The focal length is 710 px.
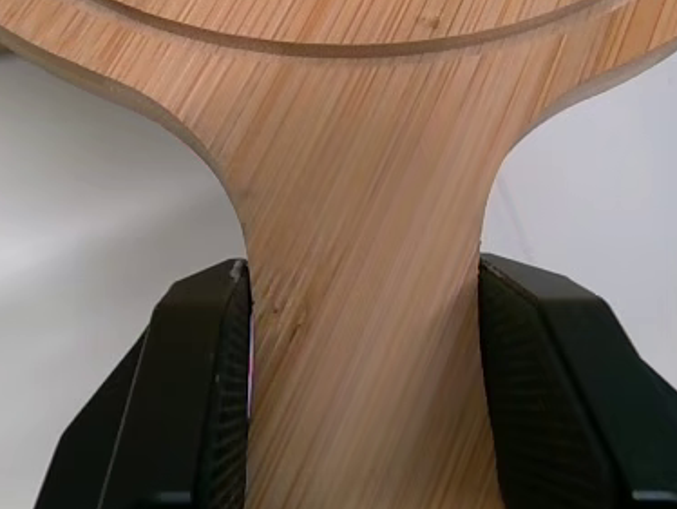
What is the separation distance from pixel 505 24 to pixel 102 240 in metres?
0.139

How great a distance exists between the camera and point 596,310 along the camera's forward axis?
7.8 centimetres

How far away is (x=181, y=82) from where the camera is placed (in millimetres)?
103

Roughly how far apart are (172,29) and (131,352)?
0.178 ft

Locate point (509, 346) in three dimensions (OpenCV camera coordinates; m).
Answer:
(0.019, 0.011, 0.083)

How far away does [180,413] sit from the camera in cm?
6.4

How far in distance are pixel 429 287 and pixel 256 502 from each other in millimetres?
35

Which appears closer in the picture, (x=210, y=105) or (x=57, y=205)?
(x=210, y=105)

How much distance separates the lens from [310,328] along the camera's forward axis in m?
0.093

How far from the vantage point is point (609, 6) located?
0.366ft

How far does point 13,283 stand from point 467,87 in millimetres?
140

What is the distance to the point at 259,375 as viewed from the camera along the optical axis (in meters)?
0.090

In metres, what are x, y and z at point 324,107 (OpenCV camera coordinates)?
(-0.002, -0.021, 0.103)

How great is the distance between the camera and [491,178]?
0.334 feet

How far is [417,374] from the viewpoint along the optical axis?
0.304ft

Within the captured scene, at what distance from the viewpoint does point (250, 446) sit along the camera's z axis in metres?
0.088

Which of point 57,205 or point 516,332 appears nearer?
point 516,332

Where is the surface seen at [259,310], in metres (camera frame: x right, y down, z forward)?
(-0.011, 0.007, 0.093)

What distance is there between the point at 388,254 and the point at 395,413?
0.068 ft

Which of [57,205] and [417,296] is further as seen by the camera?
[57,205]
